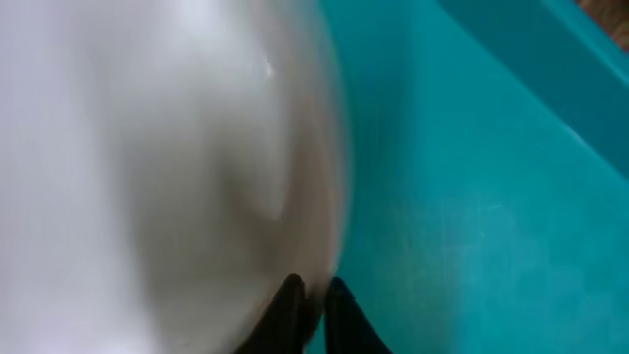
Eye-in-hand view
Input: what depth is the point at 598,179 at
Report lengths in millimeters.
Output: about 107 millimetres
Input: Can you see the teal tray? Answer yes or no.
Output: yes
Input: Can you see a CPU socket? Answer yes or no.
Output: no
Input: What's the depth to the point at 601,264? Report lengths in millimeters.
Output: about 114 millimetres
